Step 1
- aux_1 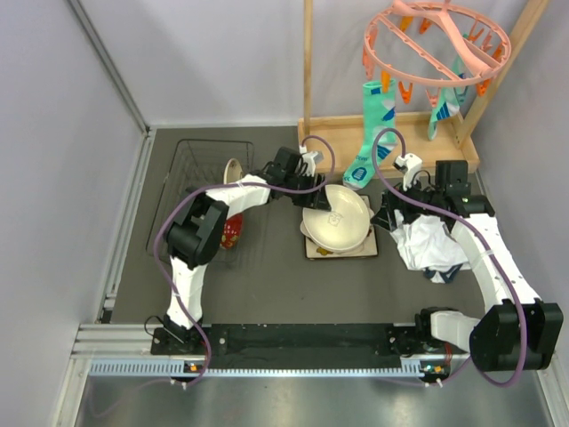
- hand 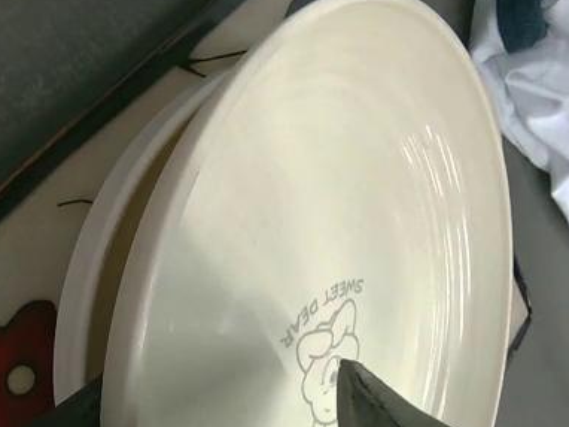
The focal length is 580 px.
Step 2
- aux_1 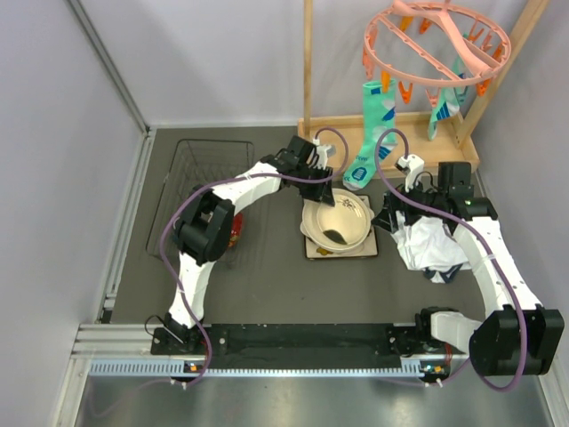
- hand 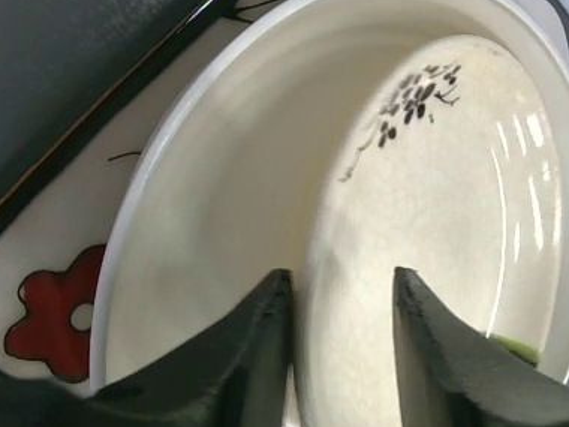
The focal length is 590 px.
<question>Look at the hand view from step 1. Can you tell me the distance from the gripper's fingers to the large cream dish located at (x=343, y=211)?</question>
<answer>Roughly 2.7 inches.</answer>
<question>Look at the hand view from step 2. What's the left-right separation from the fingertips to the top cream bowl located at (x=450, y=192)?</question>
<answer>1.4 inches to the right, roughly.</answer>
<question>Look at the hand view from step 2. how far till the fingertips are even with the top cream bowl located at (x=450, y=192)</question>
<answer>Approx. 1.9 inches.</answer>
